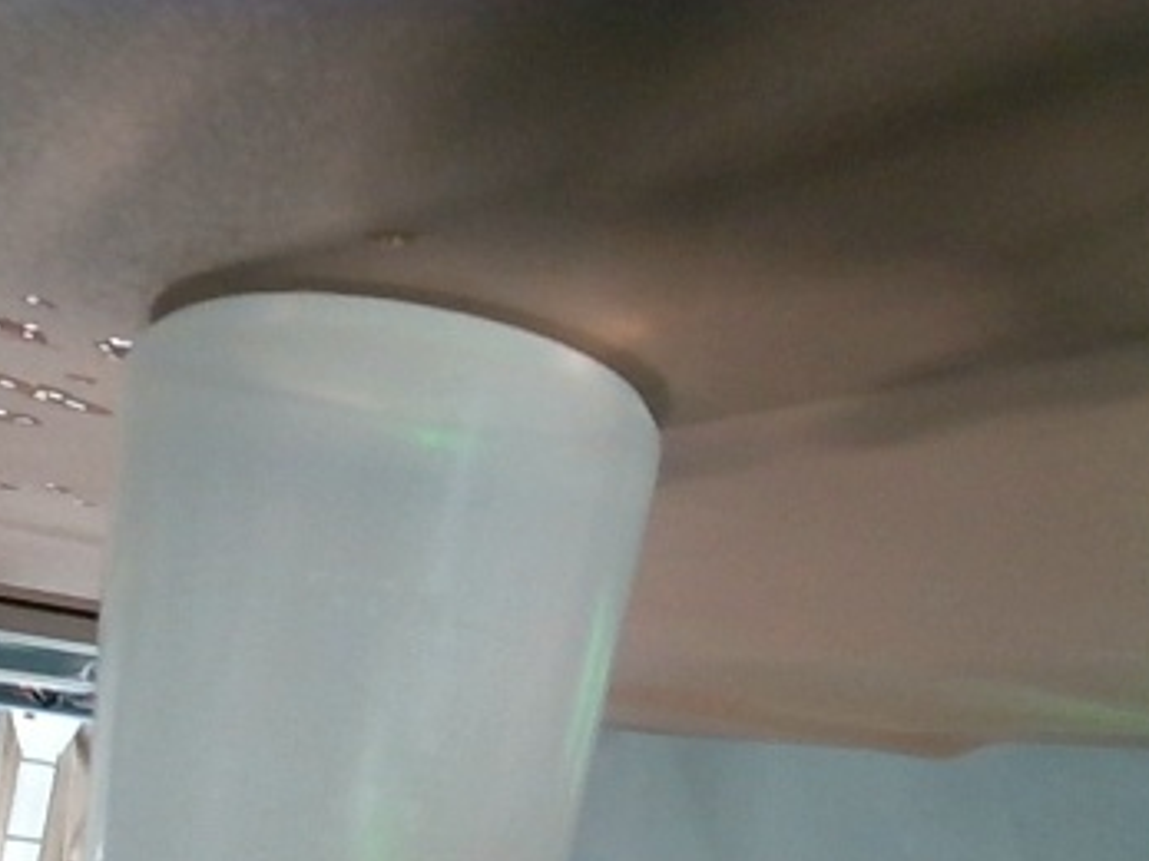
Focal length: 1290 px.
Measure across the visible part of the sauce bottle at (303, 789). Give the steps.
Physical size ≈ 5.8 cm
Edge pixels: (98, 768), (579, 819)
Apparent size = √((579 - 98)² + (819 - 768)²) = 484 px
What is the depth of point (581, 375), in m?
0.15
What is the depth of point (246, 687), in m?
0.14
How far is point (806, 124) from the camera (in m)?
0.09
